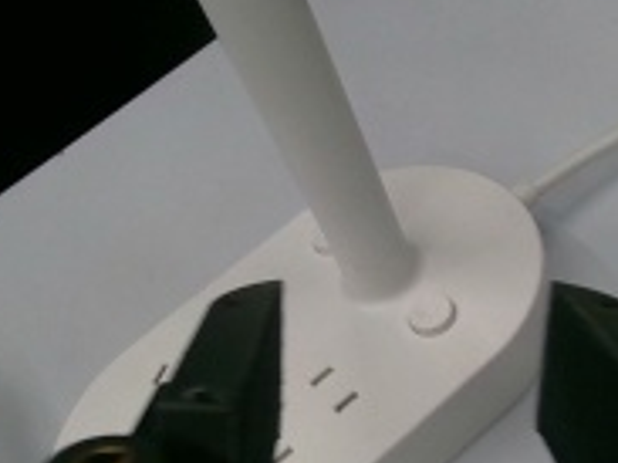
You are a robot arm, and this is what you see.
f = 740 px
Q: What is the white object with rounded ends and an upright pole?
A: It looks like a lamp base with built-in power outlets.
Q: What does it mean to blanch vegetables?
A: Boil briefly, then cool in ice water
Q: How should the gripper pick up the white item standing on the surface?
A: Grip it gently around the upright pole, lift slowly, and keep the attached cord from snagging.
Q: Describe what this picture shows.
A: Dark gripper fingers are close to a white base with an upright pole, round buttons, outlet slots and a cord, resting on a pale surface.
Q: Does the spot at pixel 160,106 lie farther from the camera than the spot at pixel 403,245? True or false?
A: true
